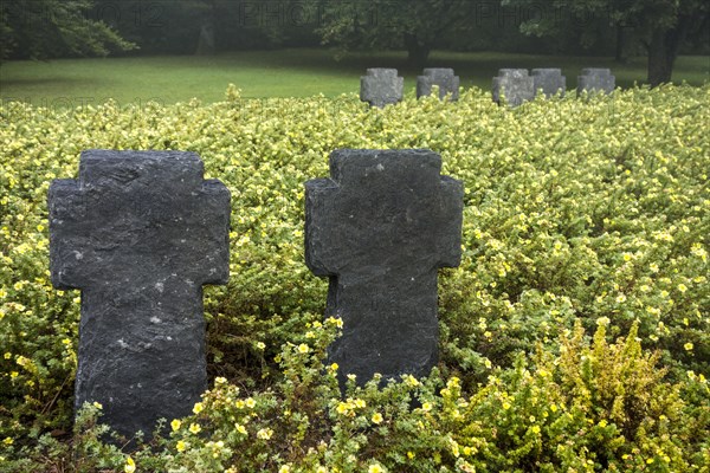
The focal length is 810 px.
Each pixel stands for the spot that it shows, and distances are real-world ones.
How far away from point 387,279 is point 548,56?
95.9ft

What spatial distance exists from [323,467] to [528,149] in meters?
6.22

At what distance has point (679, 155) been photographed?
332 inches

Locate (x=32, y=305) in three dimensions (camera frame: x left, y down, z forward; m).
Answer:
(1.60, 0.34, 4.00)

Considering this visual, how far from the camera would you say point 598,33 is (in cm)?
2519

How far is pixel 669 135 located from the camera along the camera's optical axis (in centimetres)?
962

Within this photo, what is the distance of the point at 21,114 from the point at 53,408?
24.8 feet

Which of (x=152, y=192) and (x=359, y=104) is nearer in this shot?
(x=152, y=192)

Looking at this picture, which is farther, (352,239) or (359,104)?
(359,104)

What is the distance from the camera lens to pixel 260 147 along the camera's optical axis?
775 cm

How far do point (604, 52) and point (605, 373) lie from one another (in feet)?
99.6

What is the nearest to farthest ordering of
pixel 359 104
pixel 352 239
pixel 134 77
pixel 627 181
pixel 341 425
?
pixel 341 425 → pixel 352 239 → pixel 627 181 → pixel 359 104 → pixel 134 77

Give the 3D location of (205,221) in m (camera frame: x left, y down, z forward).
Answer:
(0.63, -0.06, 3.38)

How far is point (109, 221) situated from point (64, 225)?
175 millimetres

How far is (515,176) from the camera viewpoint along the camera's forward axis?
7.15 metres

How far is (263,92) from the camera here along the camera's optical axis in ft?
66.2

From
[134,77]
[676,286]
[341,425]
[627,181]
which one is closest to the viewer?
[341,425]

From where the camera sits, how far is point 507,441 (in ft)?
10.5

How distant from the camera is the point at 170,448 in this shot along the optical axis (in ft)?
10.3

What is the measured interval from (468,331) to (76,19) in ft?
61.6

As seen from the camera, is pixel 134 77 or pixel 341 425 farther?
pixel 134 77

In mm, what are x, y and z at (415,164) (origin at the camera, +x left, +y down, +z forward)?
(-277, -325, 3660)

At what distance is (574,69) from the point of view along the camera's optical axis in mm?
27531
